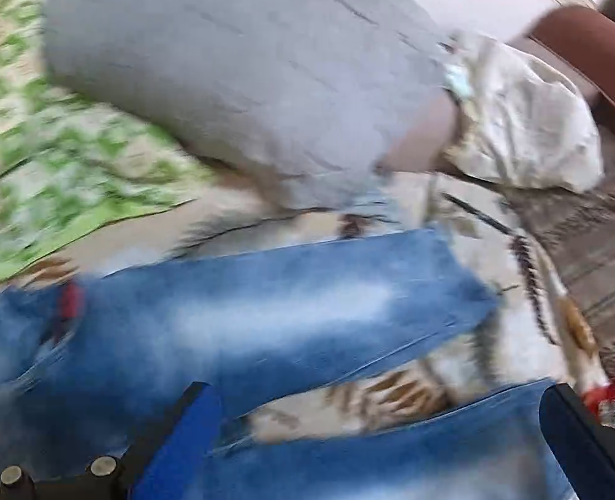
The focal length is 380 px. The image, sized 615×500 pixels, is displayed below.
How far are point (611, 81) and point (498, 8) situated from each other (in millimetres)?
348

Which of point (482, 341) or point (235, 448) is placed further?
point (482, 341)

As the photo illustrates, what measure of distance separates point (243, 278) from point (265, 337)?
74 mm

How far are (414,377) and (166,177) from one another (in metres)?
0.362

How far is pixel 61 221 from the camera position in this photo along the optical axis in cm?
33.7

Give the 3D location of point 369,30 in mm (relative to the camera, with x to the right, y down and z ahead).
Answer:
(69, -295, 440)

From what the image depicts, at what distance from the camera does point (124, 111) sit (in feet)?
1.264

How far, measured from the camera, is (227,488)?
0.220 m

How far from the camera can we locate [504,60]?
25.22 inches

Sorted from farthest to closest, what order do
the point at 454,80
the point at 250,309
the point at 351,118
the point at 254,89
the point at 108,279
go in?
the point at 454,80 > the point at 351,118 > the point at 254,89 > the point at 250,309 > the point at 108,279

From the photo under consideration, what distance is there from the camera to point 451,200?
0.652m

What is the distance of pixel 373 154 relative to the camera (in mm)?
467

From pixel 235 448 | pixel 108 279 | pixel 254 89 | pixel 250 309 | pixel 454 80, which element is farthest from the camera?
pixel 454 80

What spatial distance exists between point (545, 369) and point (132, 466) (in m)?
0.541

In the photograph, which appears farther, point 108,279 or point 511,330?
point 511,330

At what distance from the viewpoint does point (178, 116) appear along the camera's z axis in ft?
1.270

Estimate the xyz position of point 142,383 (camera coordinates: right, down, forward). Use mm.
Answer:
(-124, 92, 243)

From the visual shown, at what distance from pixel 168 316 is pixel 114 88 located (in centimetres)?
26.6

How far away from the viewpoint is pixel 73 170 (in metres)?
0.353

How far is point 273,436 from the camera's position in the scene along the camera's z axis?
11.38 inches

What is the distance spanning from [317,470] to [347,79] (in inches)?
16.60

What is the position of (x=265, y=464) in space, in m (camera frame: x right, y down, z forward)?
(-0.036, 0.150, 0.237)

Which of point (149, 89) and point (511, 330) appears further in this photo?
point (511, 330)
